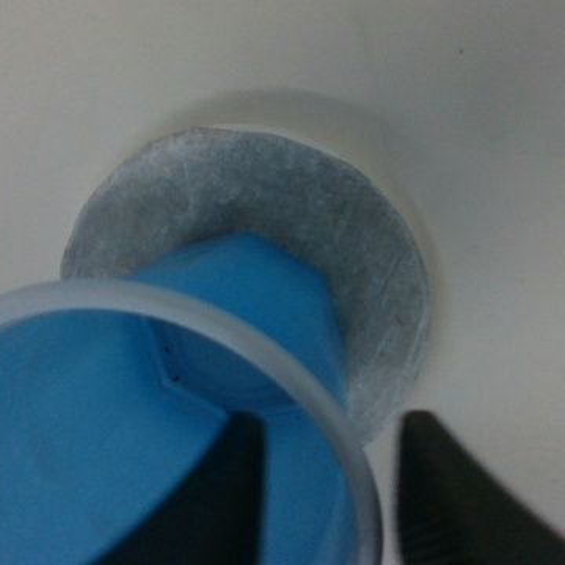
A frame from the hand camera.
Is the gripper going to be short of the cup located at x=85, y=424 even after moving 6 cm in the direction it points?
No.
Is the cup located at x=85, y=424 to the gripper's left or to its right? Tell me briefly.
Measured against the claw, the cup located at x=85, y=424 lies left.
